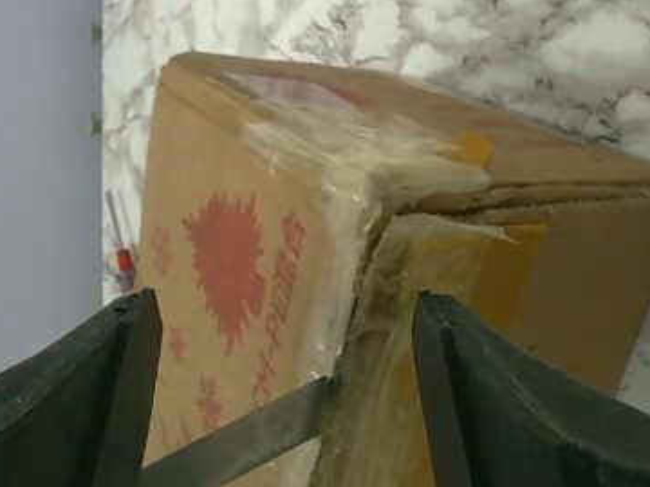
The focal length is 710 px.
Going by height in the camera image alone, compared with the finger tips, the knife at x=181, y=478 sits lower.
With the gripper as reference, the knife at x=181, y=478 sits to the left.
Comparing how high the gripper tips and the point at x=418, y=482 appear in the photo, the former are higher.
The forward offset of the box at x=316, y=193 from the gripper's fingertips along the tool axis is 2.9 centimeters.
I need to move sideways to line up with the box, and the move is 0.7 centimeters right.
